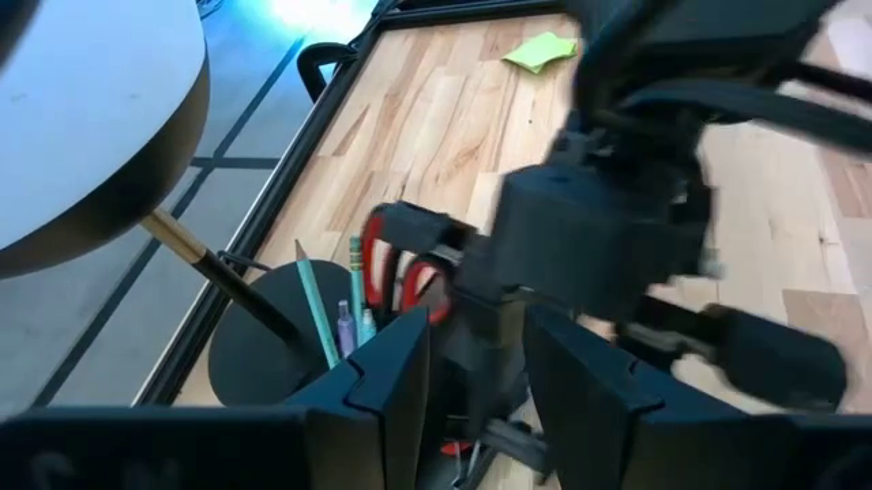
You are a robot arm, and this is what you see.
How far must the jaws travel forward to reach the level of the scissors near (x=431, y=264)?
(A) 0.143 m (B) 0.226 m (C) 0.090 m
C
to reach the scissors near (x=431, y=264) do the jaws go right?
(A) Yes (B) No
B
